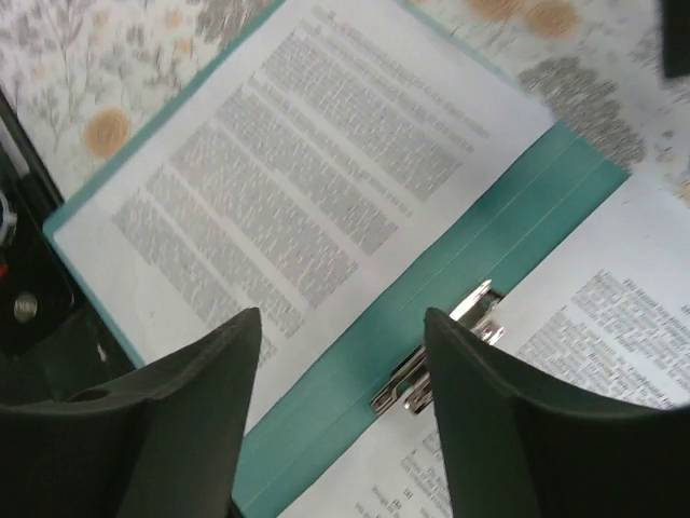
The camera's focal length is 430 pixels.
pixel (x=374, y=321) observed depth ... 26.1cm
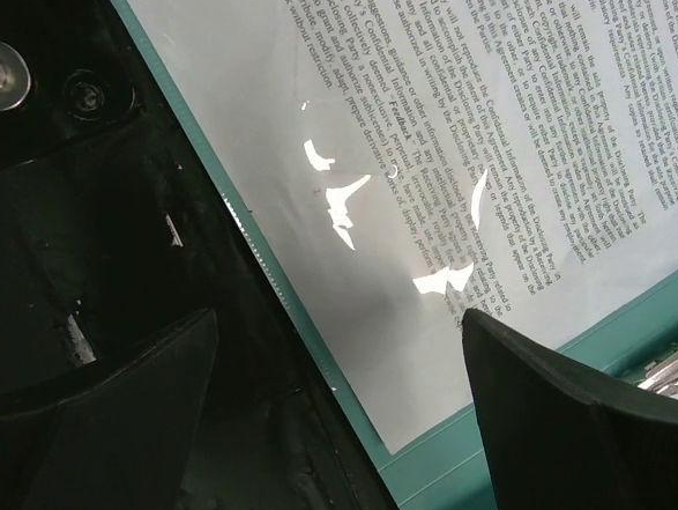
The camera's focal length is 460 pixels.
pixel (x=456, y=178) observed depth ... 17.5cm
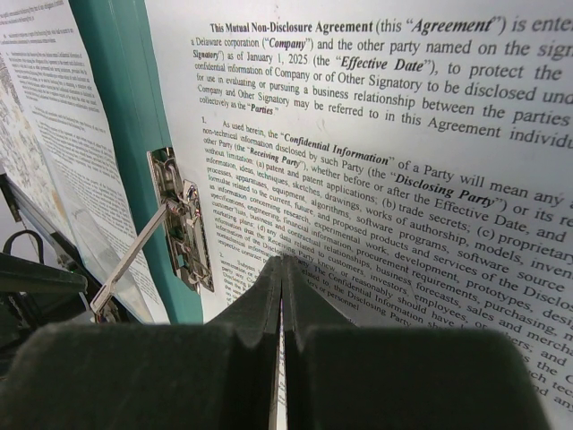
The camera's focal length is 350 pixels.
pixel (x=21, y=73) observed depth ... 30.1cm
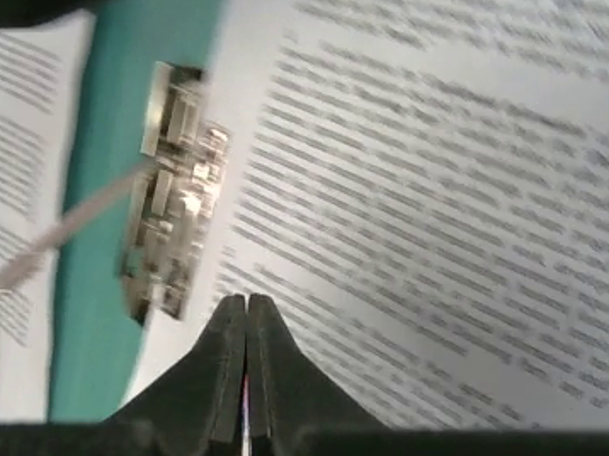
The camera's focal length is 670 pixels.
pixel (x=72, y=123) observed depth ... 25.2cm
